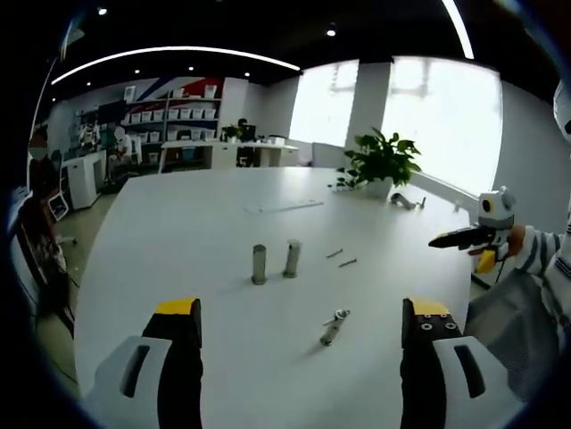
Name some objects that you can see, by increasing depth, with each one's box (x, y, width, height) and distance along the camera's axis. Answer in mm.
1. metal cylinder: [320, 309, 30, 37]; 187 mm
2. metal cylinder: [252, 244, 15, 41]; 284 mm
3. metal cylinder: [283, 240, 18, 38]; 314 mm
4. green potted plant: [336, 128, 85, 71]; 862 mm
5. green potted plant: [222, 125, 20, 18]; 2936 mm
6. white storage bin: [168, 130, 10, 11]; 3675 mm
7. white storage bin: [204, 85, 13, 14]; 3676 mm
8. white storage bin: [192, 108, 12, 11]; 3808 mm
9. white storage bin: [191, 129, 11, 11]; 4059 mm
10. white storage bin: [203, 130, 12, 10]; 4219 mm

